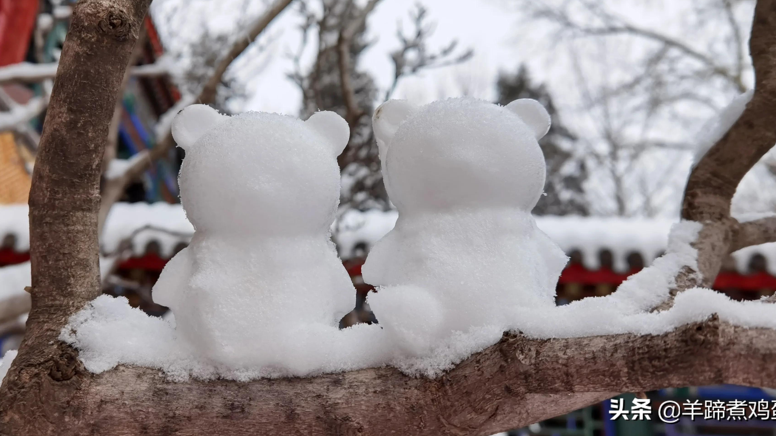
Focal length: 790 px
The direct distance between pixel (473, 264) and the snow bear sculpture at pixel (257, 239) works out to 8.7 centimeters.
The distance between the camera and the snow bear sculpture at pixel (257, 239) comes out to 31.9 centimeters.
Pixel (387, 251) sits 32.2 centimeters from the camera.
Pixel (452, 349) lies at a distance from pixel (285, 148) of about 10.5 centimeters.
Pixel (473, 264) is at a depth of 30.4 centimeters.
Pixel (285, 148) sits 32.1 centimeters from the camera.
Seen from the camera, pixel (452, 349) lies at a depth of 28.8 centimeters.
